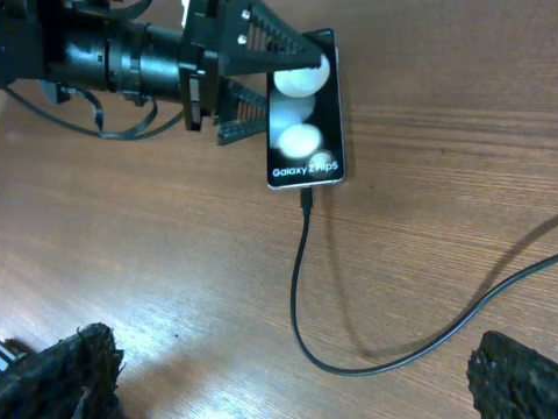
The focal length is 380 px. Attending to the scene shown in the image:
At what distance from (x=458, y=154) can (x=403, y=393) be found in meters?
0.181

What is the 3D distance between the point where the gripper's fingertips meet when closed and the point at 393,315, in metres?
0.207

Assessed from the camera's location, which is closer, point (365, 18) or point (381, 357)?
point (381, 357)

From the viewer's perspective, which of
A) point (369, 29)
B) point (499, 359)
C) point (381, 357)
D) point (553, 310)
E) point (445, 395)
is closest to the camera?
point (499, 359)

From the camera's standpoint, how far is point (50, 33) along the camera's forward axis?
274 mm

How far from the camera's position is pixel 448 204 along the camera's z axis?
0.277m

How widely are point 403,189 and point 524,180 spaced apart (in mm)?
85

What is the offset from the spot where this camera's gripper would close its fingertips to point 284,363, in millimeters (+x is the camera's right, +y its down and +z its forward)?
(0, 96, 224)

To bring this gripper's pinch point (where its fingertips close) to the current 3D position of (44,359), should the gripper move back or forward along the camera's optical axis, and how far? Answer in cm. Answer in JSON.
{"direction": "back", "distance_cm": 2.0}

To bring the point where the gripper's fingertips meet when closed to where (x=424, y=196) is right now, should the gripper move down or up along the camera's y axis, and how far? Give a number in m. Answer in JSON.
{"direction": "up", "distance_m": 0.045}

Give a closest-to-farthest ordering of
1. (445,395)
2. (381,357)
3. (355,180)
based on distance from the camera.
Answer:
(445,395) < (381,357) < (355,180)

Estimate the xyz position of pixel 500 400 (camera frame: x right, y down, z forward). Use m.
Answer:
(0.050, 0.043, 0.082)

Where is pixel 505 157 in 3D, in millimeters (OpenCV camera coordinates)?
(164, -37, 263)

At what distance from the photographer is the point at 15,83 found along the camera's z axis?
826 mm

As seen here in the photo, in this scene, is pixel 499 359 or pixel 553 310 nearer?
pixel 499 359

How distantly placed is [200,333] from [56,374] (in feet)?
1.042

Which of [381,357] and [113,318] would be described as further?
[113,318]

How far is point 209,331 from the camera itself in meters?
0.372

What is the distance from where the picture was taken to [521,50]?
27.5 cm

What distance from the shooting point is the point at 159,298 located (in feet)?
1.383

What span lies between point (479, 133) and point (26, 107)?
818mm

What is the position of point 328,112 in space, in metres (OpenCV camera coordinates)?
(0.046, -0.089, 0.345)

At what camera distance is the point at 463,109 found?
0.288 meters

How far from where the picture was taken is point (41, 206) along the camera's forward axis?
24.51 inches

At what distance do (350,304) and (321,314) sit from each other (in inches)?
1.08

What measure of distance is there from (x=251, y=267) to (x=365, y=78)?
0.679 feet

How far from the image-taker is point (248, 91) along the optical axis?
14.58 inches
